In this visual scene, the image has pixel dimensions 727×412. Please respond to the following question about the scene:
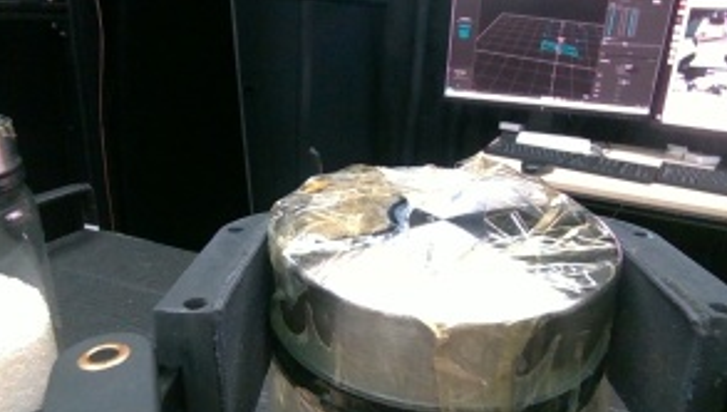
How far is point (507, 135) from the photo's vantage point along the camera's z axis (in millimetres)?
1811

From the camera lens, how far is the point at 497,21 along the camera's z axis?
1.723 metres

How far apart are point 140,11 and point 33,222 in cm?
125.7

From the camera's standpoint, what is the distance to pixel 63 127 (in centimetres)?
133.6

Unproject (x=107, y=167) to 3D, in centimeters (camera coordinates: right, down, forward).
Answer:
(-65.9, -9.9, 141.4)

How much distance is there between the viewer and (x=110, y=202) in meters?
1.415

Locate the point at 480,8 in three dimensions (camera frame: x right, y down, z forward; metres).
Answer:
(0.378, -0.637, 1.733)

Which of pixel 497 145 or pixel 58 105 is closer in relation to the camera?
pixel 58 105

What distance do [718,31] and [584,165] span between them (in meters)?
0.520

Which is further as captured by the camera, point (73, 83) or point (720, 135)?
point (720, 135)

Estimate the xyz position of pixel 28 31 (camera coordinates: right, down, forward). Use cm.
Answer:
(-75.9, -39.7, 124.9)

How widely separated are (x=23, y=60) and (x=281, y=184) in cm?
71.4

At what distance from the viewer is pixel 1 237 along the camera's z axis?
0.168 metres

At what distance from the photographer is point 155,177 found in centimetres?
137.2

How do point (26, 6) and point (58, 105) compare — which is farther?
point (58, 105)

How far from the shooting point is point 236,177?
1264 millimetres

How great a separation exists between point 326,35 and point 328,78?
13.7 centimetres

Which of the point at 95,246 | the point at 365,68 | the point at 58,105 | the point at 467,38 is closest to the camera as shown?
the point at 95,246

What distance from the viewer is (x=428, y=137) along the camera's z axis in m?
2.172

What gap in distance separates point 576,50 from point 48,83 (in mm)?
1467

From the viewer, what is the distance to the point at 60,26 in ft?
4.223

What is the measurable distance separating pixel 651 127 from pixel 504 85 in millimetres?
485

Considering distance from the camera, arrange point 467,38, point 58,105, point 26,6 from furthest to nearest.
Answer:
point 467,38 > point 58,105 > point 26,6
